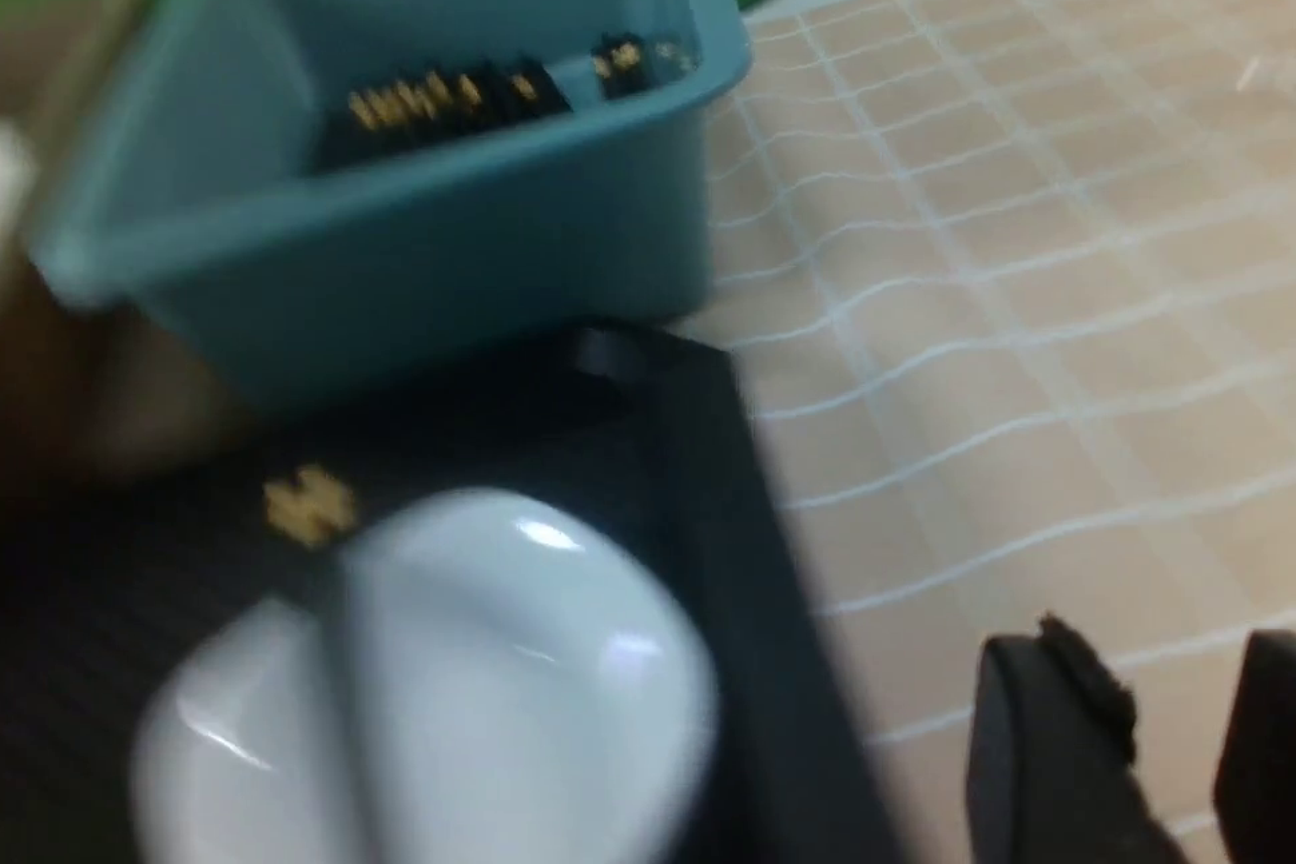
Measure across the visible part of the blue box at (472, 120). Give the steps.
True span ~ 22.3 cm
Opposite edges: (38, 226), (748, 53)
Apparent span = sqrt((748 - 38)**2 + (226 - 53)**2) = 731 px
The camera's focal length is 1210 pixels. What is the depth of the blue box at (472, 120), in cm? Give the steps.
Depth = focal length * true span / apparent span = 1210 * 22.3 / 731 = 36.9 cm
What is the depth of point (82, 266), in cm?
34.9
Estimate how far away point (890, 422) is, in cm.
37.0
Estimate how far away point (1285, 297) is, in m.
0.348
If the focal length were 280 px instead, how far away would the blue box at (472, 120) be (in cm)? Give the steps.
Depth = focal length * true span / apparent span = 280 * 22.3 / 731 = 8.5 cm
